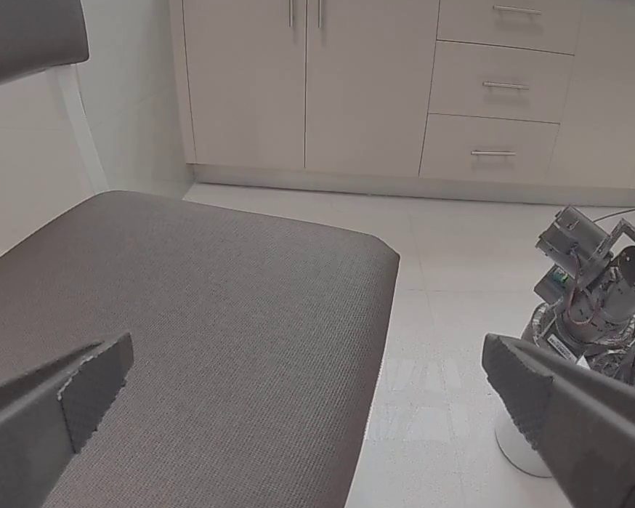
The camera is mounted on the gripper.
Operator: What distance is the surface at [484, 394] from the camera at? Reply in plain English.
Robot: The distance between the lens and the surface at [484, 394] is 0.723 metres.
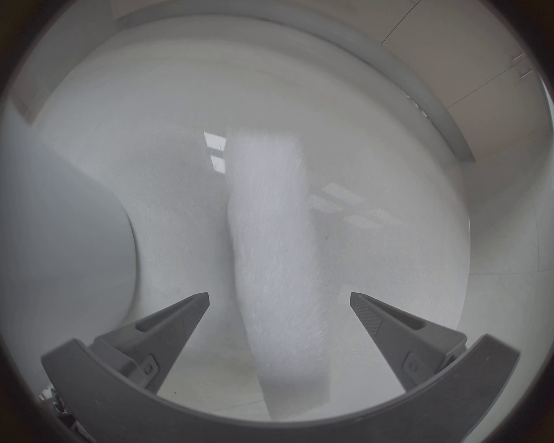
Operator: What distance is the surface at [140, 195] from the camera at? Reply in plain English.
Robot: The distance between the lens and the surface at [140, 195] is 0.129 metres.
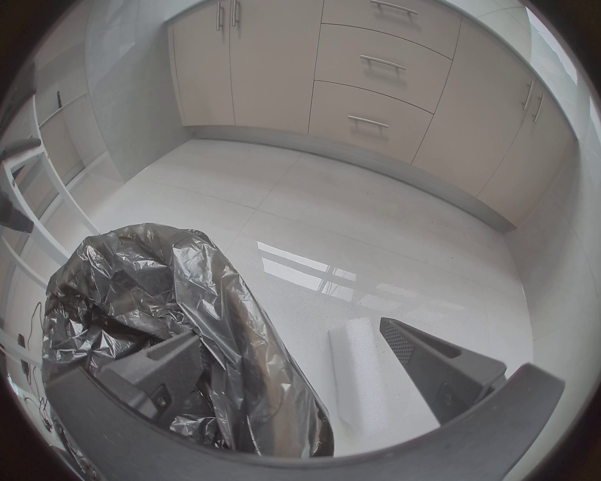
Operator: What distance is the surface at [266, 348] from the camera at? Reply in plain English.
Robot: The distance between the lens and the surface at [266, 348] is 0.062 metres.
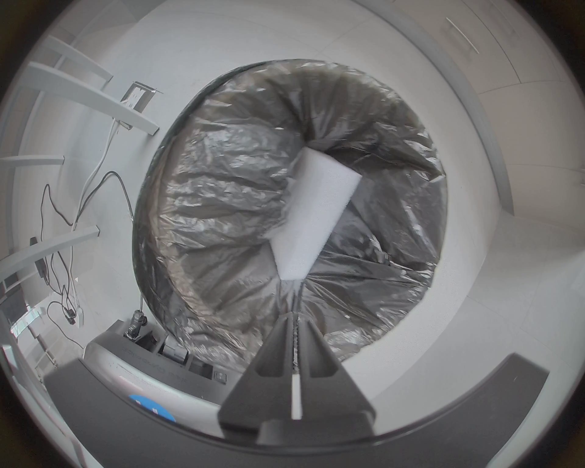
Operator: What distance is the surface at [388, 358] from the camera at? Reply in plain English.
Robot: The distance between the lens and the surface at [388, 358] is 0.547 metres.
